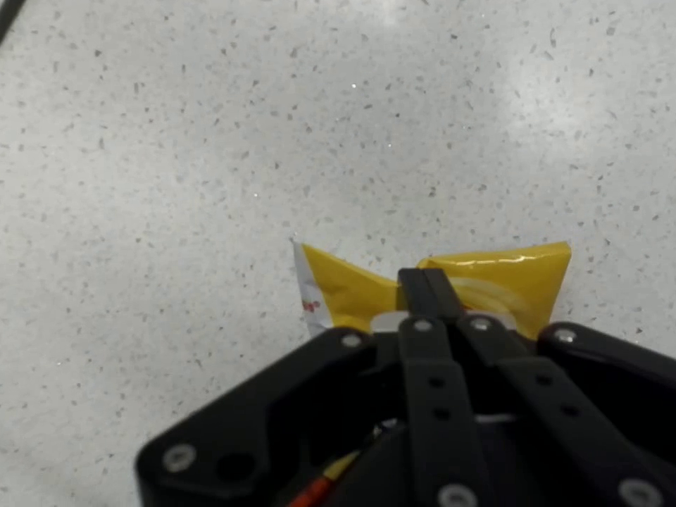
distance between the spot at pixel (517,94) and the spot at pixel (622,190) (cm): 5.8
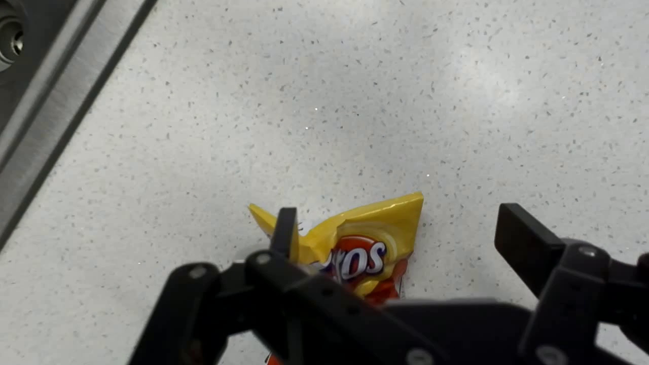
distance between the spot at pixel (252,262) and the spot at pixel (240,98) (cm): 17.7
